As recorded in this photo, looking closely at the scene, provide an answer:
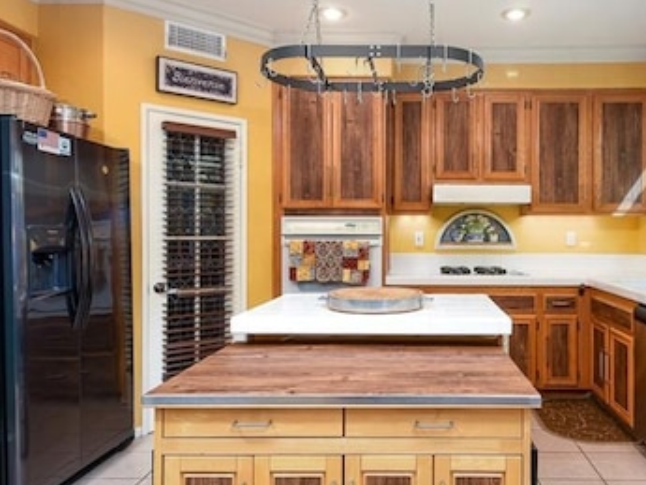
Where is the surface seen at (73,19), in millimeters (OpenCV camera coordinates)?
(-1437, -1319, 3461)

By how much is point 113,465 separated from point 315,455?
7.02ft

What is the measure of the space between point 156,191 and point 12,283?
1195 millimetres

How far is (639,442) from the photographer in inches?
116

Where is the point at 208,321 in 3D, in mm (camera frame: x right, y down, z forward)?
(-738, 532, 3776)

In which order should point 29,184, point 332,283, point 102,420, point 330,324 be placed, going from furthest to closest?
point 332,283
point 102,420
point 29,184
point 330,324

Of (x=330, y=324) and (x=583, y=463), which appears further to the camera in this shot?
(x=583, y=463)

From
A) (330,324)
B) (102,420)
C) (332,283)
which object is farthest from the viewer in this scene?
(332,283)

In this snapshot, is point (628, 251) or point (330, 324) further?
point (628, 251)

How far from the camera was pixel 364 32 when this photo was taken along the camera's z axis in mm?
3896

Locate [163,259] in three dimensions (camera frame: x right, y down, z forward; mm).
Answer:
(-972, 109, 3590)

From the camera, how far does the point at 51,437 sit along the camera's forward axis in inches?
106

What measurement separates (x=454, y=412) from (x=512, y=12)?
9.74 feet

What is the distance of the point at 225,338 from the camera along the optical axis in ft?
12.7

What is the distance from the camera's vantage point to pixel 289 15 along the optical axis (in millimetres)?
3694

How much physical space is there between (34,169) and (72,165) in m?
0.25

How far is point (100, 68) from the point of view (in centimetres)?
342

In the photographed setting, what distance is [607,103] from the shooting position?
155 inches

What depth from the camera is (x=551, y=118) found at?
4.01 metres

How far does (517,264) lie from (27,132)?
3418 millimetres

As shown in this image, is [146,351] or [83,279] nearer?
[83,279]

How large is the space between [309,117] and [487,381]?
9.42 feet

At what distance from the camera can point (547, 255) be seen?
167 inches
